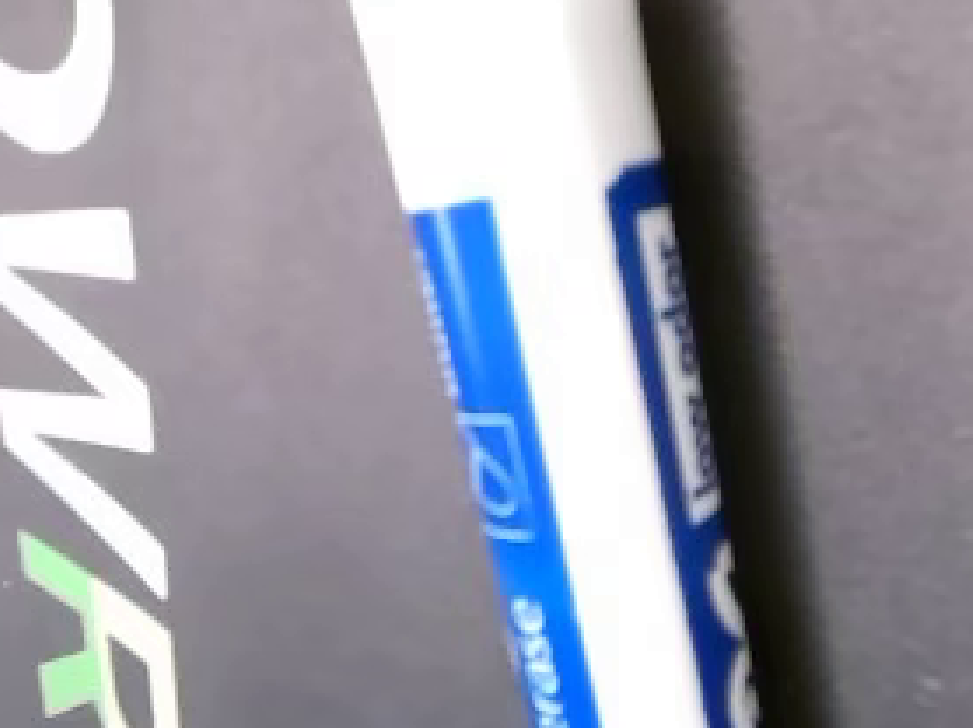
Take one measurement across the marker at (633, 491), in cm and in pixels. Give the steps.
Actual span ≈ 1.7 cm
Edges: (481, 518), (716, 477)
Span in the image = √((716 − 481)² + (518 − 477)²) = 239 px
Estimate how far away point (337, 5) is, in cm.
10.5
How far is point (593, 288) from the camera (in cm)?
7.9
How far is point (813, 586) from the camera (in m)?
0.091
